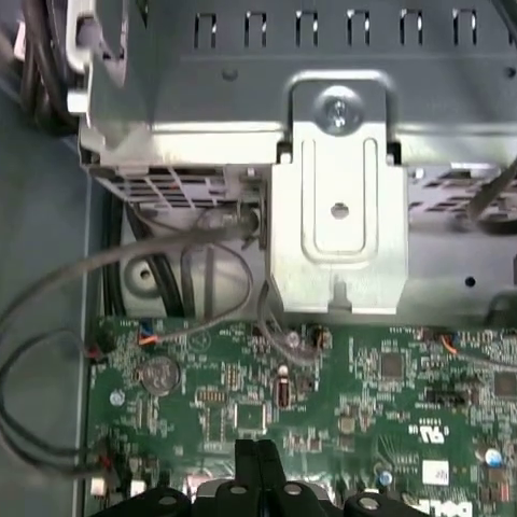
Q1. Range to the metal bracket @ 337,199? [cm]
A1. 15.0 cm

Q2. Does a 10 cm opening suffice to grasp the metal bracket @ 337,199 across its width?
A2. yes

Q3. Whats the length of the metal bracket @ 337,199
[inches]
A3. 3.2 in

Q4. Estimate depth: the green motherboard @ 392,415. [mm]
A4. 222 mm

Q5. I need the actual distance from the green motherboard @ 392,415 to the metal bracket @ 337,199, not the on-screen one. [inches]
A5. 5.3 in

